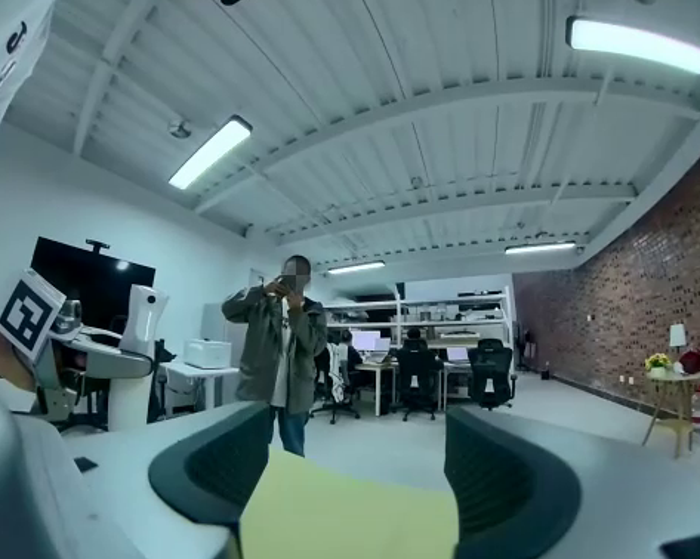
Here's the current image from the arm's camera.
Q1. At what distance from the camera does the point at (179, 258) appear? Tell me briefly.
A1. 2.58 m, roughly.

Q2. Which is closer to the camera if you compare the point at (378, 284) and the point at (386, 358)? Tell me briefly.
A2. I'd say the point at (386, 358).

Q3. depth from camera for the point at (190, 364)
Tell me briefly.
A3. Maybe 1.83 m.

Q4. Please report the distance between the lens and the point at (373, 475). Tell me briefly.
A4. The camera is 1.33 m from the point at (373, 475).

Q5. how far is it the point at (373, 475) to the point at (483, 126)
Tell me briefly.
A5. Roughly 3.00 m in a straight line.

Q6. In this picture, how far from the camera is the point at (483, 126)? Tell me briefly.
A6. Roughly 1.58 m from the viewpoint.

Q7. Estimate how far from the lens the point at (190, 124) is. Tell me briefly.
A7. Depth: 1.64 m.

